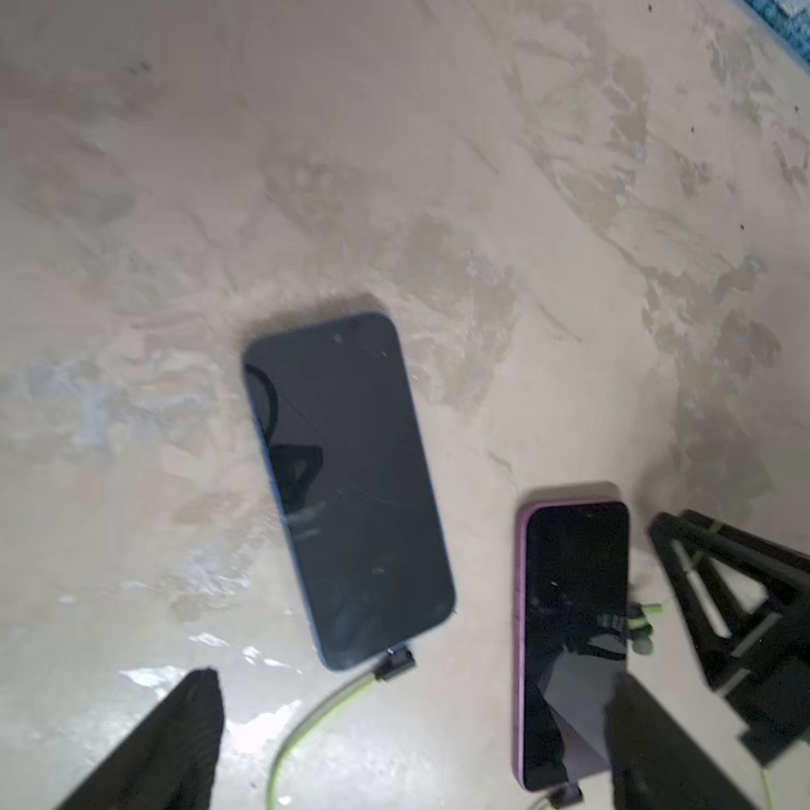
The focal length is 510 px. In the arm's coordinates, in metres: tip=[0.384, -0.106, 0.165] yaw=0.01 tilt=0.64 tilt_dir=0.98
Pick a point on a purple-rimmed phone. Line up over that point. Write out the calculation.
Purple-rimmed phone: at (569, 533)
Spot straight below the gripper: (302, 549)
Error right in the image ≈ 0.142 m
Error up in the image ≈ -0.004 m
Image right, in the arm's axes = (cos(yaw), sin(yaw)) = (cos(0.01), sin(0.01)) = (1.000, 0.010)
Image up, in the arm's axes = (-sin(yaw), cos(yaw)) = (-0.010, 1.000)
Move = error right * image right + error up * image up = 0.142 * (1.000, 0.010) + (-0.004) * (-0.010, 1.000) = (0.142, -0.003) m
Target = tip + move = (0.384, -0.106) + (0.142, -0.003) = (0.526, -0.109) m
Length of the move = sqrt(0.142^2 + (-0.003)^2) = 0.142 m
Already lined up (within 0.02 m)? 0.142 >= 0.02, so no
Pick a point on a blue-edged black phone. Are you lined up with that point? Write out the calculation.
Blue-edged black phone: at (326, 378)
Spot straight below the gripper: (302, 549)
Error right in the image ≈ 0.009 m
Error up in the image ≈ 0.069 m
Image right, in the arm's axes = (cos(yaw), sin(yaw)) = (cos(0.01), sin(0.01)) = (1.000, 0.010)
Image up, in the arm's axes = (-sin(yaw), cos(yaw)) = (-0.010, 1.000)
Move = error right * image right + error up * image up = 0.009 * (1.000, 0.010) + 0.069 * (-0.010, 1.000) = (0.008, 0.069) m
Target = tip + move = (0.384, -0.106) + (0.008, 0.069) = (0.392, -0.037) m
Length of the move = sqrt(0.008^2 + 0.069^2) = 0.069 m
Lined up (within 0.02 m)? 0.069 >= 0.02, so no
